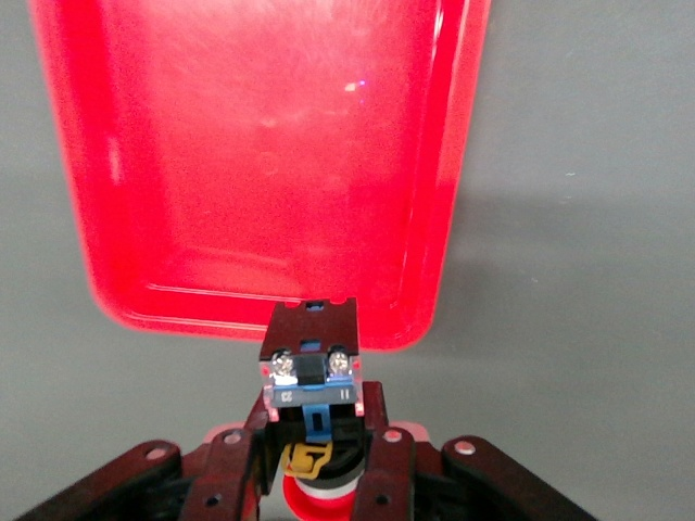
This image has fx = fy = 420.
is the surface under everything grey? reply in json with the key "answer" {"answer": "yes"}
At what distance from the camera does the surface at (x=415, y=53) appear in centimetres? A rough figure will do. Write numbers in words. Twenty-eight centimetres
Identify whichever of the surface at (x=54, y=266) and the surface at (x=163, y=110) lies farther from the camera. The surface at (x=54, y=266)
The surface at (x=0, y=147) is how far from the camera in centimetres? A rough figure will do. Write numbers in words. Thirty-one centimetres
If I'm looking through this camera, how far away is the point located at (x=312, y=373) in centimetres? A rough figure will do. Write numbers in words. Twelve centimetres
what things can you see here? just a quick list a red tray, a robot gripper, a grey surface
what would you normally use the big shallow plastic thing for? holding or carrying small items
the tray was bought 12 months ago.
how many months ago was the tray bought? the tray was bought 12 months ago.
